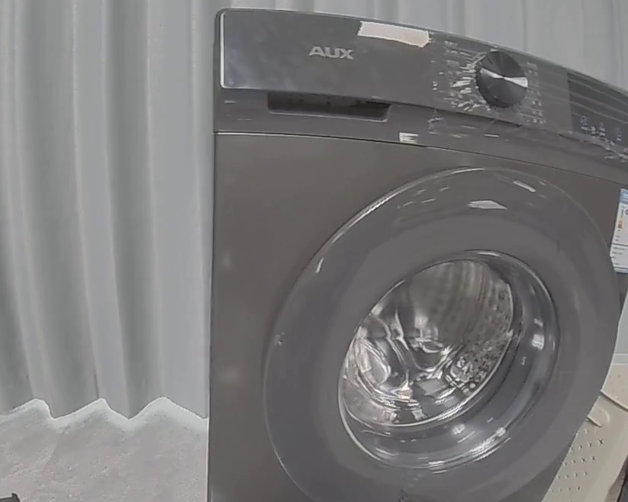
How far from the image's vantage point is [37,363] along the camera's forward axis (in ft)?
2.819

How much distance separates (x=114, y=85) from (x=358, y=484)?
89.3cm

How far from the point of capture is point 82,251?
0.875 meters

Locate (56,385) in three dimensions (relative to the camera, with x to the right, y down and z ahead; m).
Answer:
(-0.675, 0.358, 0.869)

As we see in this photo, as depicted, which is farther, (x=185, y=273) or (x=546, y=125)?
(x=185, y=273)

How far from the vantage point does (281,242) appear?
41.1 cm

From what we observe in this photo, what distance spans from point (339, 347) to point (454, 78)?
30.6cm

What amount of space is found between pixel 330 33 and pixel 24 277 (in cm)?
88.9

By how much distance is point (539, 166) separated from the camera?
45.1 centimetres

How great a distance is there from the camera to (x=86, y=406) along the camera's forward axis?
3.101 feet

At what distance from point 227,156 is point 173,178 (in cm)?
55.4

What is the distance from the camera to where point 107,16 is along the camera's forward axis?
724mm

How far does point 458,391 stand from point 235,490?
387mm

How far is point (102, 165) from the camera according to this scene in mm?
805

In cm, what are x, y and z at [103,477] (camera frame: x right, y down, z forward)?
(-45.6, 51.8, 71.9)

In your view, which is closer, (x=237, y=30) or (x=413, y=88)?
(x=237, y=30)

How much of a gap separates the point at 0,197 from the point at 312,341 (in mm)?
866

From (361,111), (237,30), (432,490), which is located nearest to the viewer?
(237,30)

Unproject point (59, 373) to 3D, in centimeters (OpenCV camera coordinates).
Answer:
(-66.4, 32.1, 87.0)

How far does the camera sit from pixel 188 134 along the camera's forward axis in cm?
85.2

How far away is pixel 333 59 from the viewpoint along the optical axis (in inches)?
14.83

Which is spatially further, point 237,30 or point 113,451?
point 113,451

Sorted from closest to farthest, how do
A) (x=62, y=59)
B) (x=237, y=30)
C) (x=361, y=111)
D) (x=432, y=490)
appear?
1. (x=237, y=30)
2. (x=361, y=111)
3. (x=432, y=490)
4. (x=62, y=59)
